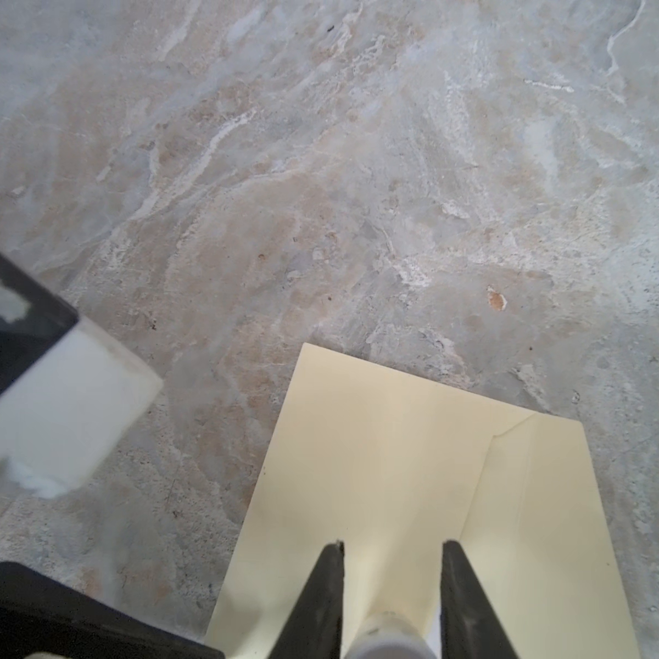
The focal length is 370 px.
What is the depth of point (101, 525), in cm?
16.6
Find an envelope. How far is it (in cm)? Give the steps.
Location: (374, 476)
Edge pixels: (253, 495), (625, 604)
Size in the image = sqrt((625 - 253)^2 + (604 - 495)^2) = 388 px
Actual size: about 15.5 cm
Distance = focal length * actual size / size in the image = 370 * 15.5 / 388 = 14.8 cm
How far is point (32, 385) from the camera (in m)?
0.067
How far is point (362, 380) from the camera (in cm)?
17.2
